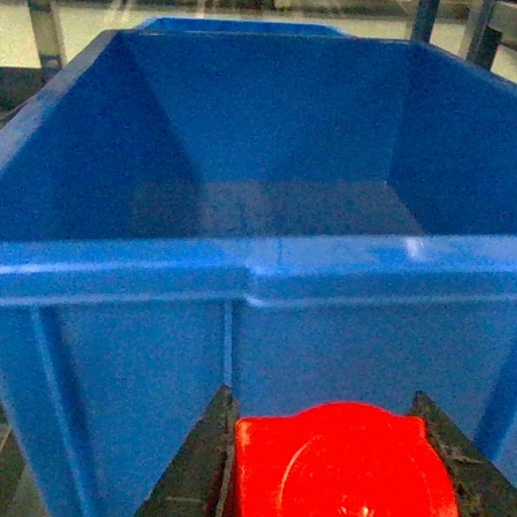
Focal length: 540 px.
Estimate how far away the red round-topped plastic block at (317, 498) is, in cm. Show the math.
Physical size ~ 2.9 cm
Endpoints: (237, 498), (455, 498)
Apparent size = 455 - 237 = 218 px
Depth = focal length * physical size / apparent size = 540 * 2.9 / 218 = 7.2 cm
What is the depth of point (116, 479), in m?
0.253
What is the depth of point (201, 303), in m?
0.192
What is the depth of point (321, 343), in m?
0.209
